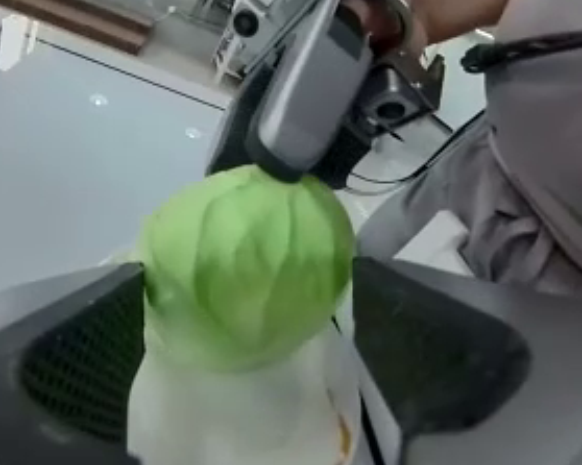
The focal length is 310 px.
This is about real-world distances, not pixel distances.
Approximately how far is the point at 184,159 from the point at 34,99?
0.146 m

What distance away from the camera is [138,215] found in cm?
20.2

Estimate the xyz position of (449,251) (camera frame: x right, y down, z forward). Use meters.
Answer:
(0.130, 0.021, 0.265)

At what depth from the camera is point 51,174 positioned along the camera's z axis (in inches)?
6.85

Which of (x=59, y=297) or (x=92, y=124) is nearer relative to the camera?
(x=59, y=297)

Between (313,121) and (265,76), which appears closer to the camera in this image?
(313,121)

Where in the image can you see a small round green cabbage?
(247, 267)

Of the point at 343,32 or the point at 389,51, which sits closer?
the point at 343,32

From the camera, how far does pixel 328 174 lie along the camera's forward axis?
19.0 cm

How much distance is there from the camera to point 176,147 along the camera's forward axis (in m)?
0.273

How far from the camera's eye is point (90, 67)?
271 mm

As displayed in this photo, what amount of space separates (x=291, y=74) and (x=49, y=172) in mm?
178

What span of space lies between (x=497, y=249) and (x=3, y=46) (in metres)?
0.489

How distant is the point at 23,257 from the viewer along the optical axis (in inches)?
5.38

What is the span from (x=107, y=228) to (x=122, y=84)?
0.201 metres

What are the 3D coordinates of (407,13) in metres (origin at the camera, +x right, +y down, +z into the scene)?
(0.067, -0.109, 0.137)

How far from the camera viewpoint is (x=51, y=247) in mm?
150

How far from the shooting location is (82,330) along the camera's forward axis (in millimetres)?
66
